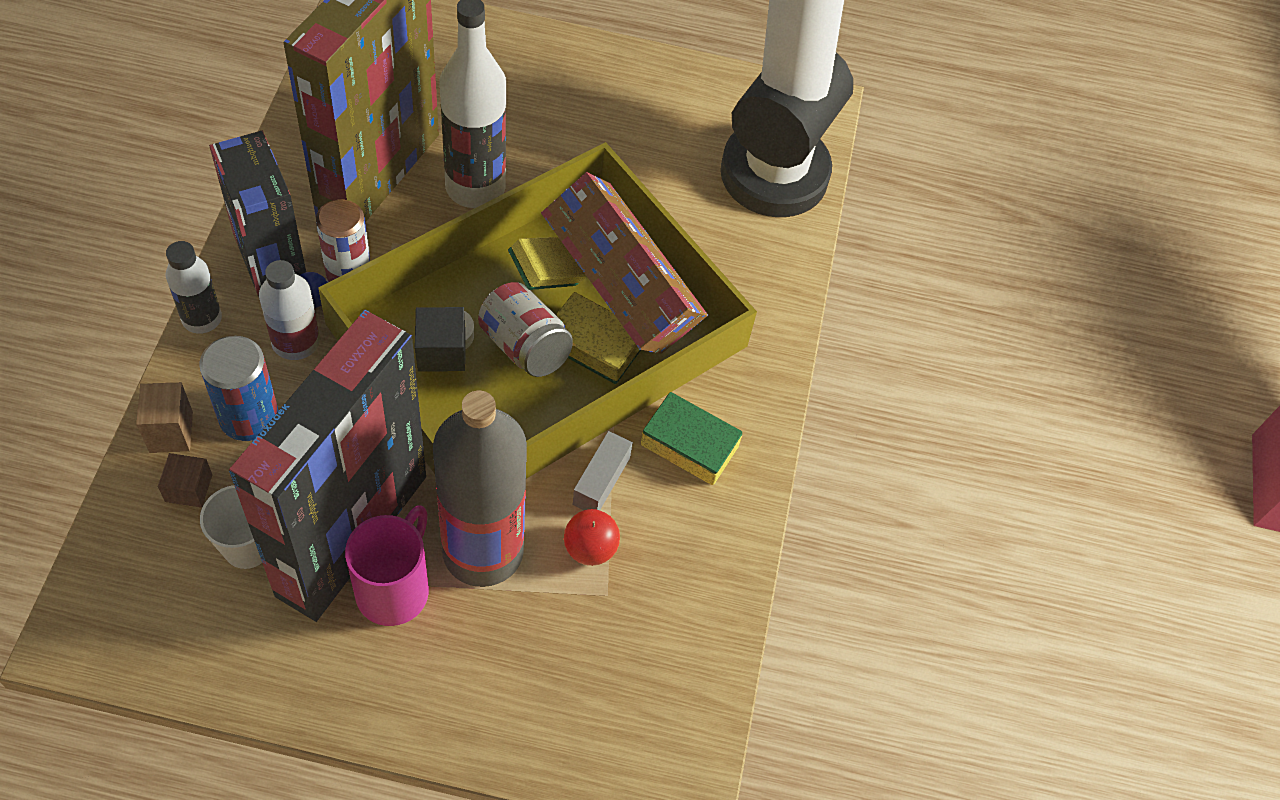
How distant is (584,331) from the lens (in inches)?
64.18

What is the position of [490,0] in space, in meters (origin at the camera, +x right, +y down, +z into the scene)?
(-0.344, -0.919, 3.230)

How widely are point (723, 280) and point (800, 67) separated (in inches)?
10.13

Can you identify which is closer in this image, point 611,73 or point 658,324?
point 658,324

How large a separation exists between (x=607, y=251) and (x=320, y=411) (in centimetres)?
44.3

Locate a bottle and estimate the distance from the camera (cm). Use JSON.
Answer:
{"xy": [473, 114], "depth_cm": 160.8}

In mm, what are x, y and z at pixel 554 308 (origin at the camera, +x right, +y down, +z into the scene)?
(-103, -110, 1685)

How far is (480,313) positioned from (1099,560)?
1518 mm

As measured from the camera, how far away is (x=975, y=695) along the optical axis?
2474 mm

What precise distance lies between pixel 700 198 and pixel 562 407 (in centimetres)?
36.0

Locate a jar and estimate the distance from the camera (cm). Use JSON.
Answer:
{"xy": [525, 329], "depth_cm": 155.5}

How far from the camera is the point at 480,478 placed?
1.29 m

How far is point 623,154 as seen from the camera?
5.972ft

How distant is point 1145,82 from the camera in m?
3.27

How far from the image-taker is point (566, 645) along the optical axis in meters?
1.48

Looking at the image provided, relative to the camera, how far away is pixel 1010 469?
8.902ft

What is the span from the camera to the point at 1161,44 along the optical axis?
334.1 centimetres

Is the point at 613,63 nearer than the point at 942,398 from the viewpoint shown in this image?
Yes

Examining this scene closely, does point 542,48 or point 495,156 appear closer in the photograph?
point 495,156
